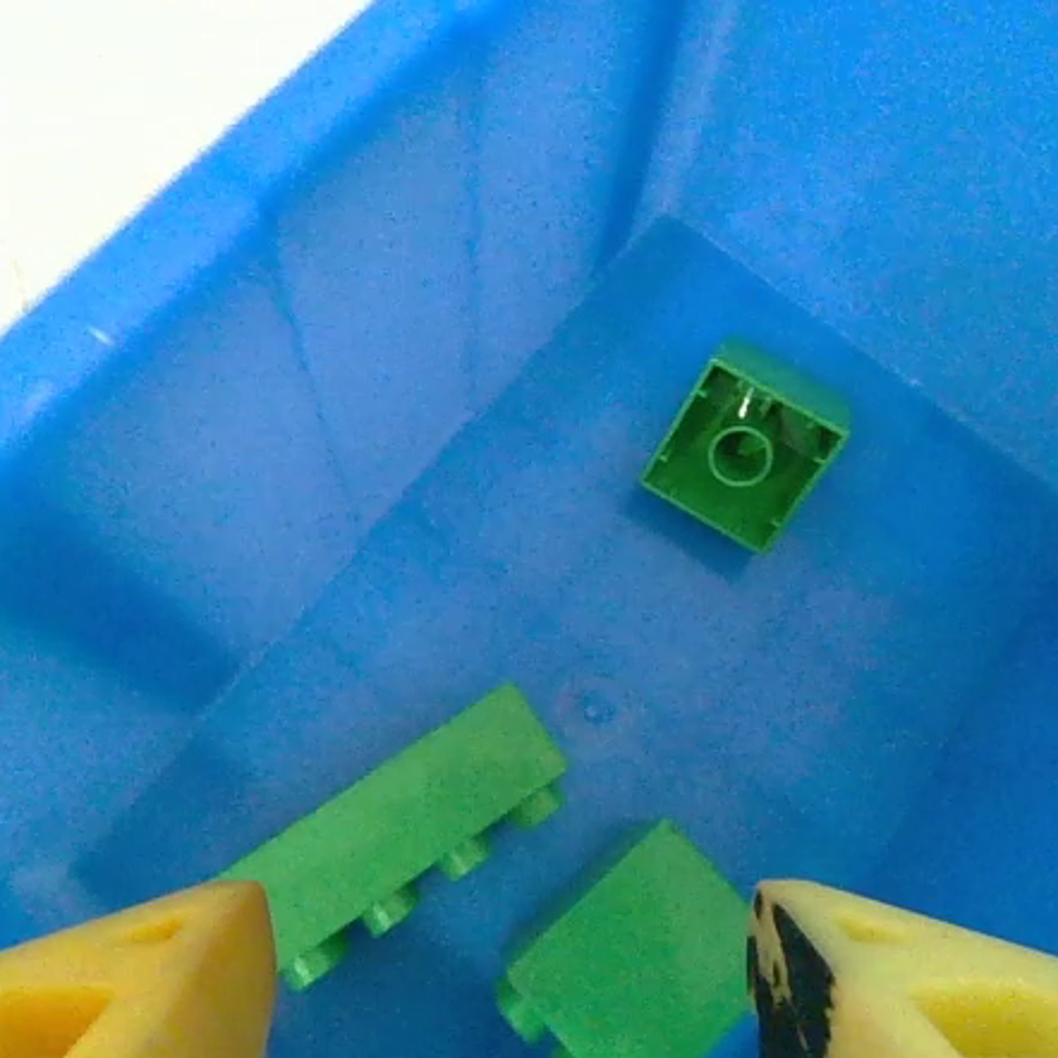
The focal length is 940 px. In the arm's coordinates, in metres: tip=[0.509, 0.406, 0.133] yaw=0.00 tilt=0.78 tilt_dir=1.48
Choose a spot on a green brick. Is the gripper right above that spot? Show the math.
Green brick: at (633, 980)
Spot straight below the gripper: (466, 911)
Error right in the image ≈ 0.026 m
Error up in the image ≈ -0.010 m
Image right, in the arm's axes = (cos(yaw), sin(yaw)) = (cos(0.00), sin(0.00)) = (1.000, 0.000)
Image up, in the arm's axes = (-sin(yaw), cos(yaw)) = (0.000, 1.000)
Move = error right × image right + error up × image up = 0.026 × (1.000, 0.000) + (-0.010) × (0.000, 1.000) = (0.026, -0.010) m
Goal = tip + move = (0.509, 0.406) + (0.026, -0.010) = (0.535, 0.396) m
Distance to move = √(0.026² + (-0.010)²) = 0.028 m
Lined up (within 0.02 m)? 0.028 ≥ 0.02, so no
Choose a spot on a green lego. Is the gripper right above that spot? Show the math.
Green lego: at (759, 429)
Spot straight below the gripper: (466, 911)
Error right in the image ≈ 0.059 m
Error up in the image ≈ 0.094 m
Image right, in the arm's axes = (cos(yaw), sin(yaw)) = (cos(0.00), sin(0.00)) = (1.000, 0.000)
Image up, in the arm's axes = (-sin(yaw), cos(yaw)) = (0.000, 1.000)
Move = error right × image right + error up × image up = 0.059 × (1.000, 0.000) + 0.094 × (0.000, 1.000) = (0.059, 0.094) m
Goal = tip + move = (0.509, 0.406) + (0.059, 0.094) = (0.568, 0.500) m
Distance to move = √(0.059² + 0.094²) = 0.111 m
Lined up (within 0.02 m)? 0.111 ≥ 0.02, so no
